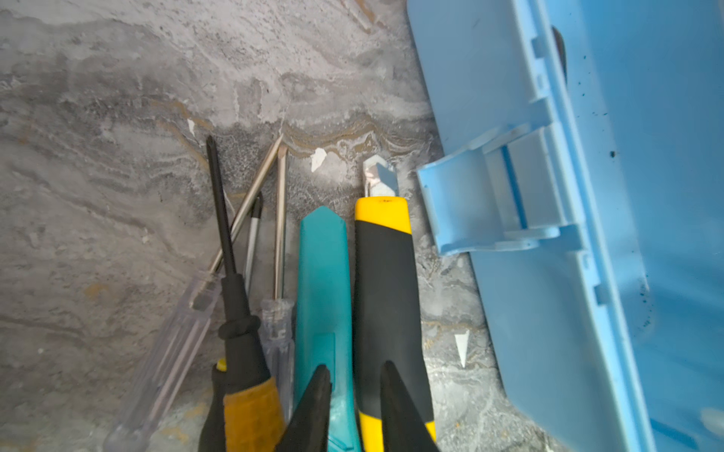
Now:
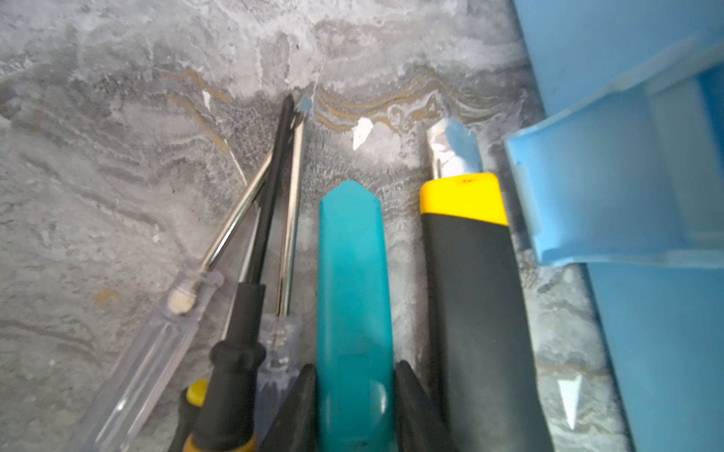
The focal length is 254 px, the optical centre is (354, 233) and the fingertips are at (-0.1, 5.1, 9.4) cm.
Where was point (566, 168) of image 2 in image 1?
[452, 192]
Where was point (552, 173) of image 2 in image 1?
[445, 194]
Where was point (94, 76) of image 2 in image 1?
[85, 99]
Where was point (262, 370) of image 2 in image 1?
[267, 339]
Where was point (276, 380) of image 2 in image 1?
[278, 346]
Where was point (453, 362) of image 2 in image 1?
[367, 326]
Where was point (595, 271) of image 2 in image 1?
[473, 258]
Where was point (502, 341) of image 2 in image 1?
[401, 311]
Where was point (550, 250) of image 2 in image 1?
[446, 245]
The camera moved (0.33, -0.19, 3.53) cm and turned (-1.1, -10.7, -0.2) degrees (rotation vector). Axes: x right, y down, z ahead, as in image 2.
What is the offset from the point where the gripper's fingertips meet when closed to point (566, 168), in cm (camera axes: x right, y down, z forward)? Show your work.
In image 1: (452, 192)
Lens distortion: small
Corrected for the turn = (452, 192) rotated by (1.1, 10.7, 0.2) degrees = (512, 183)
Shift in x = 512 - 566 = -54 px
Pixels from centre = 512 - 354 = 158 px
Depth = (focal length * move right - pixels from centre * move ahead) / shift = (254 * 0.33 - 158 * 3.53) / (-54) = (83.82 - 557.74) / (-54) = -473.92 / (-54) = 8.8 cm
Right of the camera ~ 7.4 cm
Down from the camera ~ -2.1 cm
From the fingertips = (right, down, depth) - fingertips = (7.4, -2.1, 8.8) - (-0.1, 5.1, 9.4) = (7.5, -7.2, -0.6) cm
Between the fingers? no
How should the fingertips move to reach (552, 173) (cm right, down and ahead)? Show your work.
In image 1: (445, 194)
Lens distortion: small
Corrected for the turn = (445, 194) rotated by (1.1, 10.7, 0.2) degrees = (504, 186)
Shift in x = 504 - 552 = -48 px
Pixels from centre = 504 - 354 = 150 px
Depth = (focal length * move right - pixels from centre * move ahead) / shift = (254 * 0.33 - 150 * 3.53) / (-48) = (83.82 - 529.5) / (-48) = -445.68 / (-48) = 9.3 cm
Right of the camera = (x - centre x) * depth / focal length = (552 - 354) * 9.3 / 254 = 7.2 cm
Down from the camera = (y - centre y) * depth / focal length = (173 - 233) * 9.3 / 254 = -2.2 cm
From the fingertips = (right, down, depth) - fingertips = (7.2, -2.2, 9.3) - (-0.1, 5.1, 9.4) = (7.3, -7.3, -0.1) cm
Between the fingers? no
